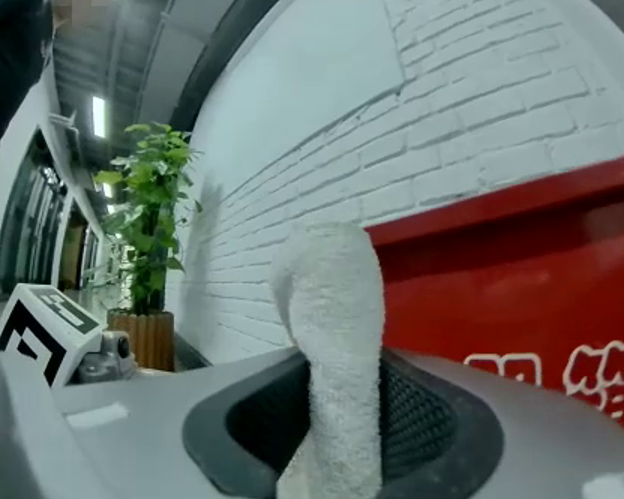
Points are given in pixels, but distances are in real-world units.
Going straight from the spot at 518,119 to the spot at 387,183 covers 277mm.
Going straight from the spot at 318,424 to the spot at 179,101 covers 4000mm.
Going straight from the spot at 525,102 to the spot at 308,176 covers 558mm.
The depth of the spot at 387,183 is 443mm.
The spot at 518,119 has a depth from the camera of 246mm.
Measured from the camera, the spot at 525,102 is 233mm away.
